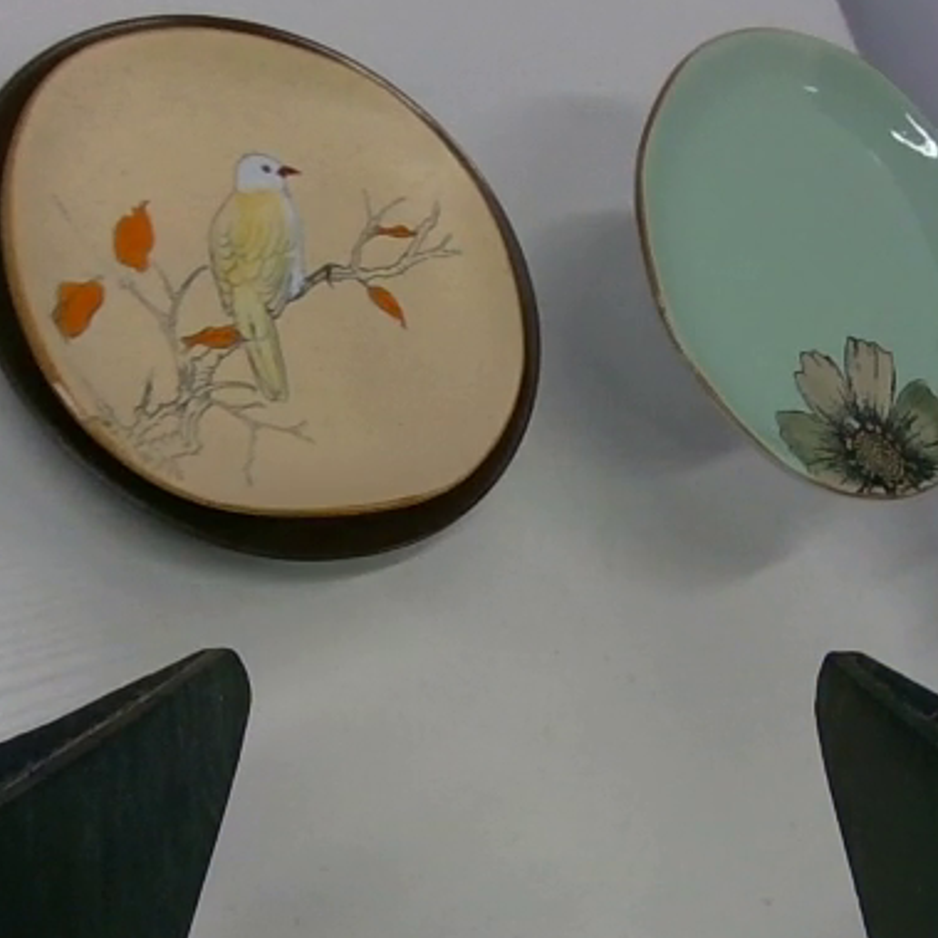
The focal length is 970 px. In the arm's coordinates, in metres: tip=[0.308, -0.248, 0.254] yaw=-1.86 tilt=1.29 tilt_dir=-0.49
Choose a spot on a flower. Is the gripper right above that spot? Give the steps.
Flower: at (874, 426)
Where the gripper would land: (162, 791)
Error right in the image: about 0.209 m
Error up in the image: about 0.139 m
Image right, in the arm's axes = (cos(yaw), sin(yaw)) = (cos(-1.86), sin(-1.86)) = (-0.285, -0.958)
Image up, in the arm's axes = (-sin(yaw), cos(yaw)) = (0.958, -0.285)
Move = error right * image right + error up * image up = 0.209 * (-0.285, -0.958) + 0.139 * (0.958, -0.285) = (0.074, -0.240) m
New position = tip + move = (0.308, -0.248) + (0.074, -0.240) = (0.382, -0.488) m
Length of the move = sqrt(0.074^2 + (-0.240)^2) = 0.251 m
Lined up (within 0.02 m)? 0.251 >= 0.02, so no
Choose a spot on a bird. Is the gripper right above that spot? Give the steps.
Bird: at (258, 285)
Where the gripper would land: (162, 791)
Error right in the image: about 0.002 m
Error up in the image: about 0.189 m
Image right, in the arm's axes = (cos(yaw), sin(yaw)) = (cos(-1.86), sin(-1.86)) = (-0.285, -0.958)
Image up, in the arm's axes = (-sin(yaw), cos(yaw)) = (0.958, -0.285)
Move = error right * image right + error up * image up = 0.002 * (-0.285, -0.958) + 0.189 * (0.958, -0.285) = (0.180, -0.056) m
New position = tip + move = (0.308, -0.248) + (0.180, -0.056) = (0.488, -0.304) m
Length of the move = sqrt(0.180^2 + (-0.056)^2) = 0.189 m
Lined up (within 0.02 m)? 0.189 >= 0.02, so no
